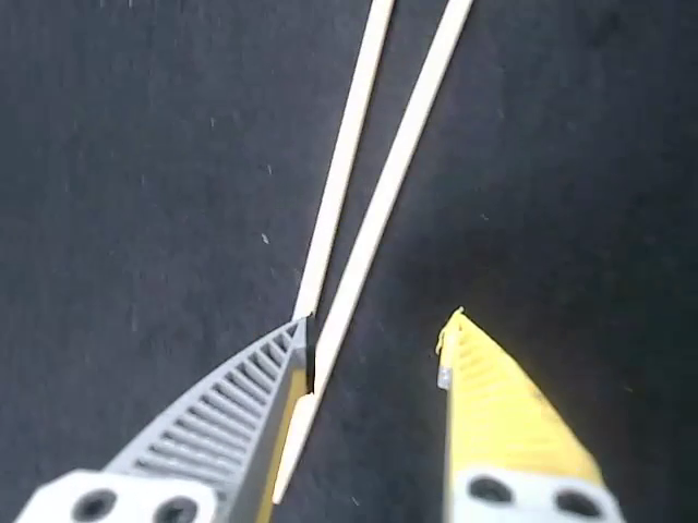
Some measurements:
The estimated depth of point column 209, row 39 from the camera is 16 cm.
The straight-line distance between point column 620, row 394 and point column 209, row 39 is 17 cm.
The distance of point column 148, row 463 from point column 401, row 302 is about 9 cm.
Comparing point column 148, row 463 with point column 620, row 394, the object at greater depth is point column 620, row 394.
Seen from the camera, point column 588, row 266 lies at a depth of 14 cm.
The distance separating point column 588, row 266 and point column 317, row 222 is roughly 8 cm.
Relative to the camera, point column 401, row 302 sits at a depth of 15 cm.
